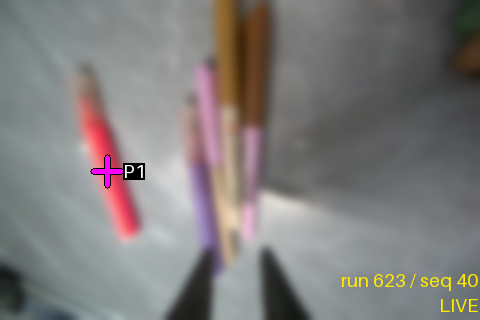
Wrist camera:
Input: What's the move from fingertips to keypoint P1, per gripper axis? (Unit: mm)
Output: Left by 101 mm, up by 11 mm, forward by 62 mm.
